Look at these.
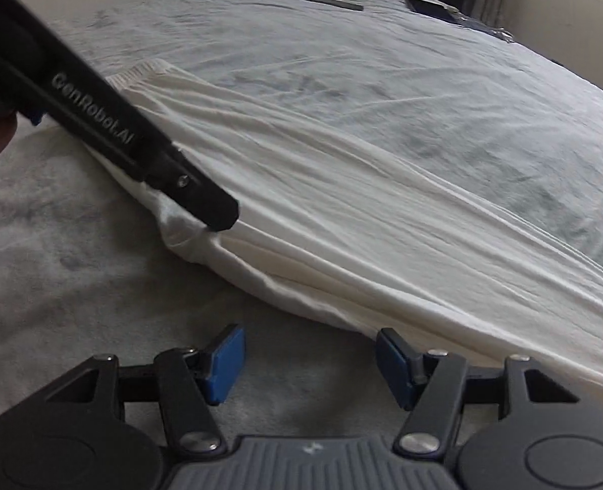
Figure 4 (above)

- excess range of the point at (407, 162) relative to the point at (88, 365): 19.4 centimetres
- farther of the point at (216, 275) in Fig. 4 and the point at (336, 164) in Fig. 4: the point at (336, 164) in Fig. 4
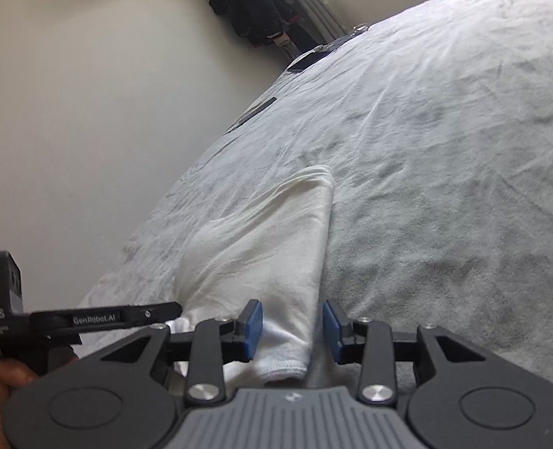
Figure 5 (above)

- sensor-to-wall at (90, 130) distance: 127.2 centimetres
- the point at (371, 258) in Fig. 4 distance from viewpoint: 20.2 centimetres
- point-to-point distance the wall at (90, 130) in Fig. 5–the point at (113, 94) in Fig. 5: 25.8 centimetres
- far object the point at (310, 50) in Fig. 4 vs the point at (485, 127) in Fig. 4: the point at (310, 50) in Fig. 4
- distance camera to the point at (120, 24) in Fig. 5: 136.9 centimetres
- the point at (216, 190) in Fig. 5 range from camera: 51.3 centimetres
